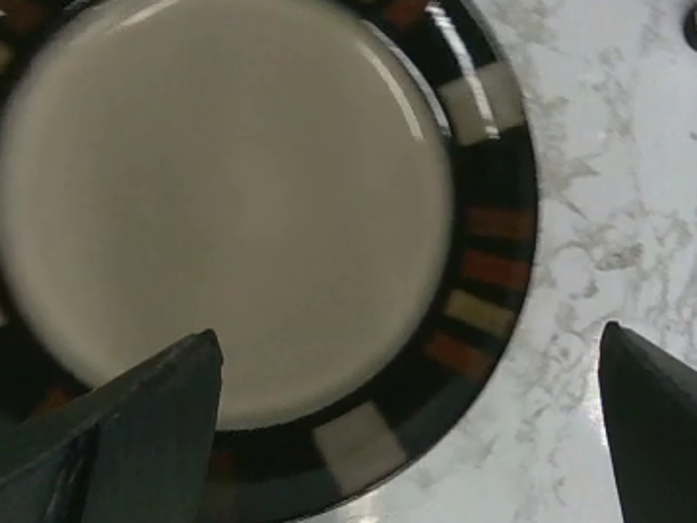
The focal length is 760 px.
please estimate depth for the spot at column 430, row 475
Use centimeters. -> Estimated at 30.7 cm.
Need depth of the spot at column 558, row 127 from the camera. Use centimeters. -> 32.4 cm, roughly.
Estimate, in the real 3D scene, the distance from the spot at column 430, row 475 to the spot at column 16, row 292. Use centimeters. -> I'd say 16.8 cm.
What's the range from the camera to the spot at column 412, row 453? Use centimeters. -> 27.6 cm.
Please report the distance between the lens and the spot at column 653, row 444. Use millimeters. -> The camera is 112 mm from the spot at column 653, row 444.
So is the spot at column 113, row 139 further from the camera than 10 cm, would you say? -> yes
